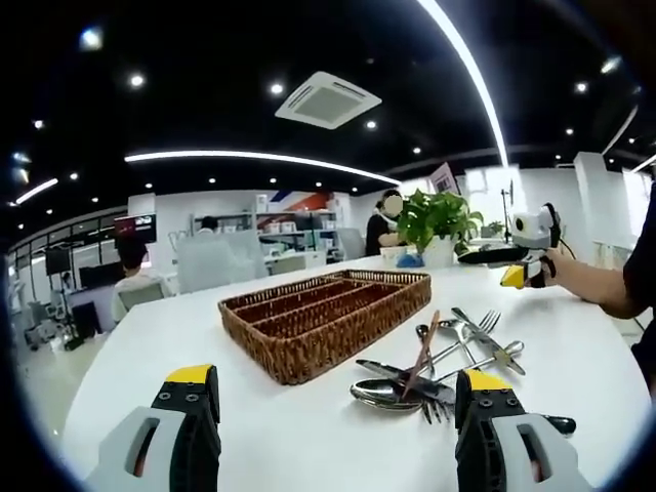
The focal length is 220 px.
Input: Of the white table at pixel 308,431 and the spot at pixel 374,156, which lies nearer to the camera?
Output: The white table at pixel 308,431
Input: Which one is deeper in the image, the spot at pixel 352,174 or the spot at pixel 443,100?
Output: The spot at pixel 352,174
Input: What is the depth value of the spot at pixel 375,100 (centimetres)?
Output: Approx. 184 cm
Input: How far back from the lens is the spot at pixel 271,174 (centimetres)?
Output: Approx. 452 cm
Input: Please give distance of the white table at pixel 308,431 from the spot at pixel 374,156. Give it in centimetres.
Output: Approx. 446 cm
